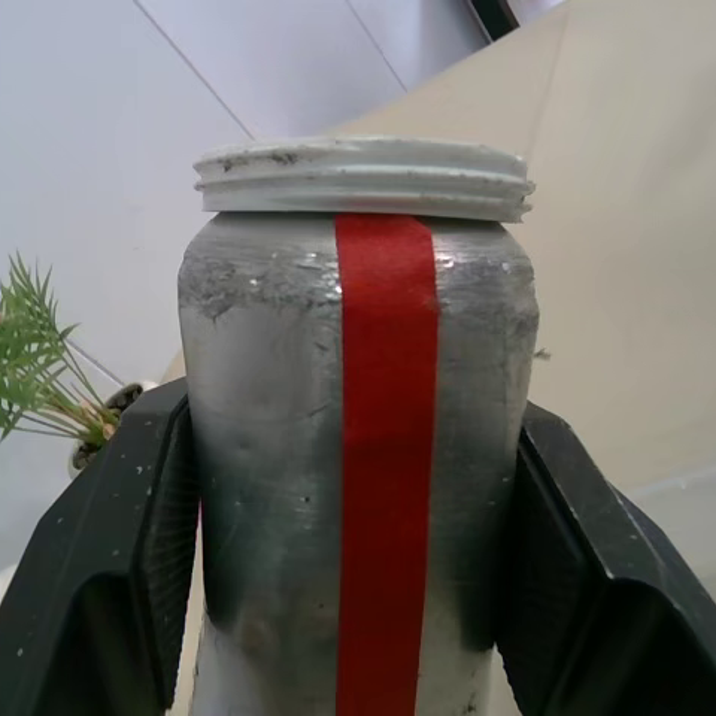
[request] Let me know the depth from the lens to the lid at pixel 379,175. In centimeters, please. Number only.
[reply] 6.3
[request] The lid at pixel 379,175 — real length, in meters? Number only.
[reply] 0.040
